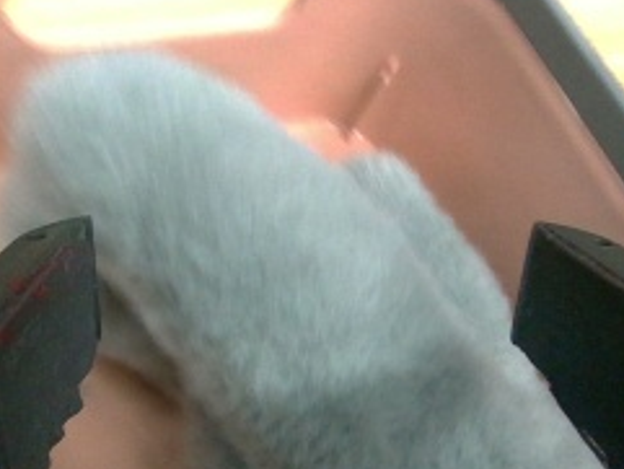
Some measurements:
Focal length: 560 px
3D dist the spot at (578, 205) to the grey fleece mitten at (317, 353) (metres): 0.10
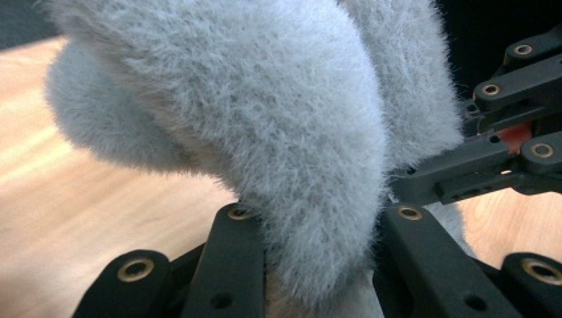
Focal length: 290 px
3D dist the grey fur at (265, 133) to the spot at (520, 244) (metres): 0.38
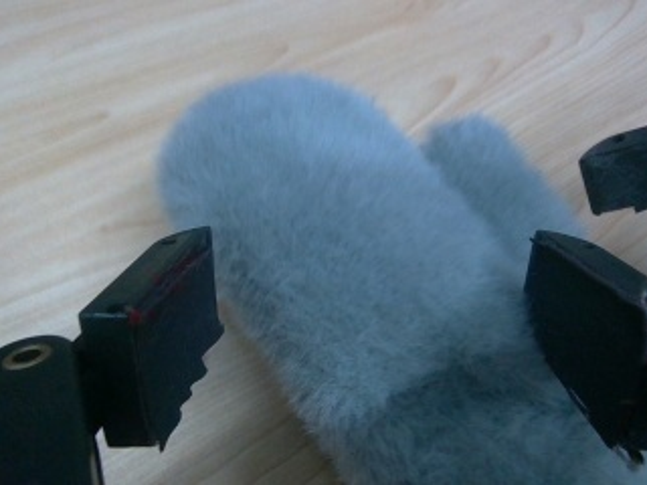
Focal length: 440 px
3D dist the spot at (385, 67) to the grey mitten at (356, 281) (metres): 0.18
